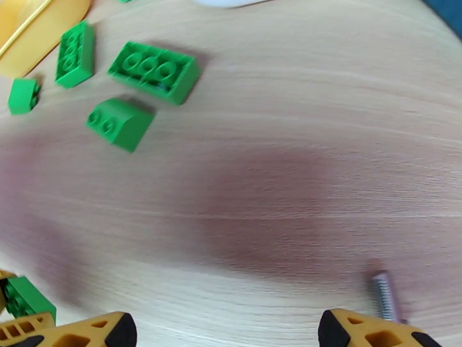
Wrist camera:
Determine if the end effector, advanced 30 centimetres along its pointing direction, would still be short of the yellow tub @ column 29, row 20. No
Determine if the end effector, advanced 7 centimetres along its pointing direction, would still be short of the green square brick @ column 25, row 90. Yes
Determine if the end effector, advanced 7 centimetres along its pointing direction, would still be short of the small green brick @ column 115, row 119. Yes
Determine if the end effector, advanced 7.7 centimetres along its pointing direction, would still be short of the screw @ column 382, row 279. No
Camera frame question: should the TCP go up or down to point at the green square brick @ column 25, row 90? Up
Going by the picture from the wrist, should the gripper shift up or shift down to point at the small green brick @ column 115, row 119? Up
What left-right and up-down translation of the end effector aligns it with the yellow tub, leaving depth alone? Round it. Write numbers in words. Nineteen centimetres to the left; sixteen centimetres up
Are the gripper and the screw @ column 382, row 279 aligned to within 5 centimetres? No
